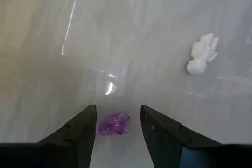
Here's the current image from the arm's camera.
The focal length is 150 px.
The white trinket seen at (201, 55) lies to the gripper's right.
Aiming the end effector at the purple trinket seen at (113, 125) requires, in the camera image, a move down.
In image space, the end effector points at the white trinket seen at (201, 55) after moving up.
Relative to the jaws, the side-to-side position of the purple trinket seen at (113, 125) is 0.4 centimeters left.
